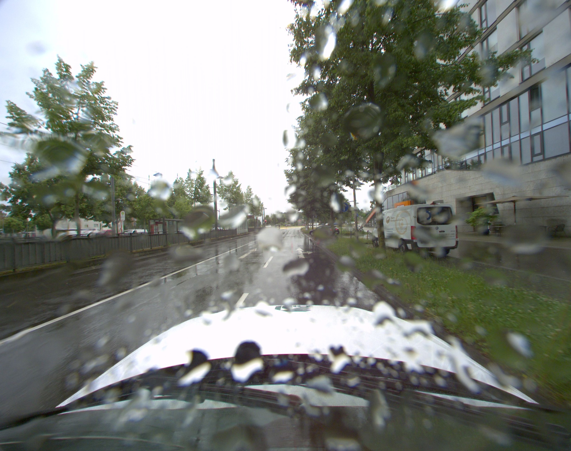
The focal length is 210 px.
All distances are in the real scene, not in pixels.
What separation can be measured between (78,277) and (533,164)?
2513cm

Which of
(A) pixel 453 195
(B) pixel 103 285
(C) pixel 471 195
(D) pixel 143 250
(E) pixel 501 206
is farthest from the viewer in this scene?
(A) pixel 453 195

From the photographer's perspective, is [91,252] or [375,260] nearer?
[375,260]

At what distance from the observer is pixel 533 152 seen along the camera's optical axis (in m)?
14.6

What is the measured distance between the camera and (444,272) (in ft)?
17.9

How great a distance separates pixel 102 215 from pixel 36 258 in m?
38.2

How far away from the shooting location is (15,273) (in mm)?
6061

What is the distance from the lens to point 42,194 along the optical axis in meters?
25.5

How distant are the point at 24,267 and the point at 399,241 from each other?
1371 cm

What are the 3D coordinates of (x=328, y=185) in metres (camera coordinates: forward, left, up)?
(16.27, -2.98, 2.89)

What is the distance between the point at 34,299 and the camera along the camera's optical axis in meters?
6.32

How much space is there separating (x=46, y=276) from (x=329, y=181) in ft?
47.5

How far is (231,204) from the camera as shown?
27953mm

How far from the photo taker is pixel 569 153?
12671 millimetres

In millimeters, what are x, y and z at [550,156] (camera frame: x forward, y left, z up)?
(13724, -16769, 4263)

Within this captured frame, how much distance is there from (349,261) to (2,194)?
133ft

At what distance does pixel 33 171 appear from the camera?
26516mm

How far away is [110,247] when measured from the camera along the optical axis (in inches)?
359

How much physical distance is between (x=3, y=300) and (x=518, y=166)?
26420mm

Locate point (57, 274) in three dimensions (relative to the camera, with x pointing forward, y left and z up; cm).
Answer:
(692, 751, -162)

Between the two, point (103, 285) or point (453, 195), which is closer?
point (103, 285)

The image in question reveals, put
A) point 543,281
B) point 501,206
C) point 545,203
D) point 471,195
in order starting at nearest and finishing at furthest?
point 543,281 → point 545,203 → point 501,206 → point 471,195

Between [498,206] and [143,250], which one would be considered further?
[498,206]
